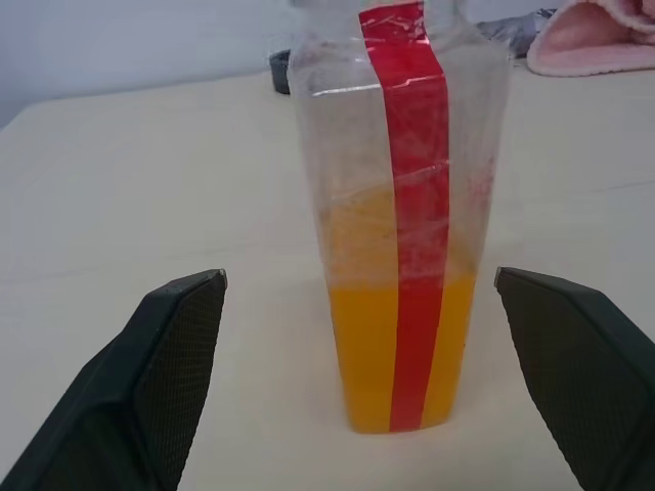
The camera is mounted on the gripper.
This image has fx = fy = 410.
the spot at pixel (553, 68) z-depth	43.3 centimetres
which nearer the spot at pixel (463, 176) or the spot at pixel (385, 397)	the spot at pixel (463, 176)
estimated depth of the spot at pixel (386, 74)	8.8 centimetres
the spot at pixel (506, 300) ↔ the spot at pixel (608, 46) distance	50.9 centimetres
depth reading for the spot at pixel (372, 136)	9.1 centimetres
